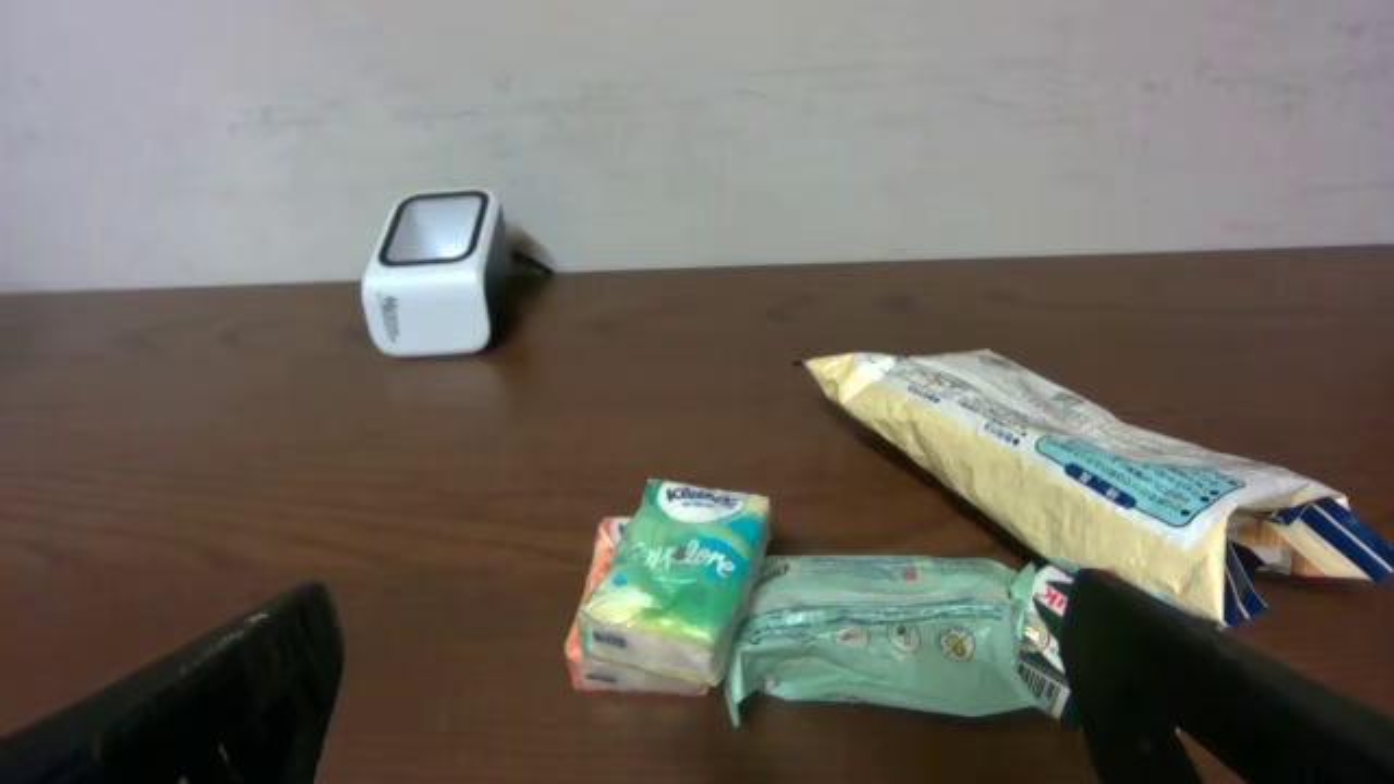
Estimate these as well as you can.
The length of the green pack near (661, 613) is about seven centimetres.
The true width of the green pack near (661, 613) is five centimetres.
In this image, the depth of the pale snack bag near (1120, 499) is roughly twenty-five centimetres.
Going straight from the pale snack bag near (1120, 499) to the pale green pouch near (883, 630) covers nine centimetres.
